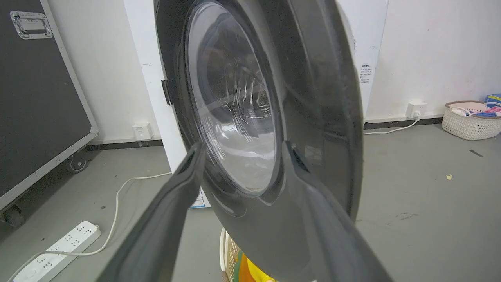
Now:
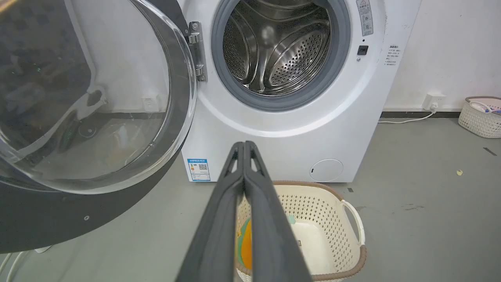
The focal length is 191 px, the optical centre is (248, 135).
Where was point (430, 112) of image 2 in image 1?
[414, 120]
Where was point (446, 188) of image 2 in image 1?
[438, 193]
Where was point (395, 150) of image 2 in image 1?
[384, 160]
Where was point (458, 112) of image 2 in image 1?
[440, 118]
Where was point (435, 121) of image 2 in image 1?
[419, 128]
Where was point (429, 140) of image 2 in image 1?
[416, 147]
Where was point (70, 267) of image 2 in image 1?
out of view
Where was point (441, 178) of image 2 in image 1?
[432, 183]
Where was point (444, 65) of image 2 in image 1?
[420, 75]
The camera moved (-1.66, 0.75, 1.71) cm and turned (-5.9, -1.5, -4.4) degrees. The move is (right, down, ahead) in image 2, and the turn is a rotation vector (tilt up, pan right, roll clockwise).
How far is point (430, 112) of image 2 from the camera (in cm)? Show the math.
In image 1: (414, 120)
Lens distortion: too large to triangulate
Depth ≈ 108.1 cm
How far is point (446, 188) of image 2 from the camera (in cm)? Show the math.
In image 1: (438, 193)
Lens distortion: too large to triangulate
Depth ≈ 69.0 cm
